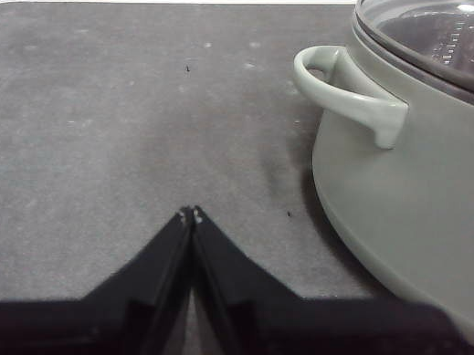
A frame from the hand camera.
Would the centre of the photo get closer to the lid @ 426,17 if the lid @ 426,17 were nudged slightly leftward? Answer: yes
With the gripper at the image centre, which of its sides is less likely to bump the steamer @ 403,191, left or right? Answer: left
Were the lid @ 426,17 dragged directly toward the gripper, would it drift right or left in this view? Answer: left
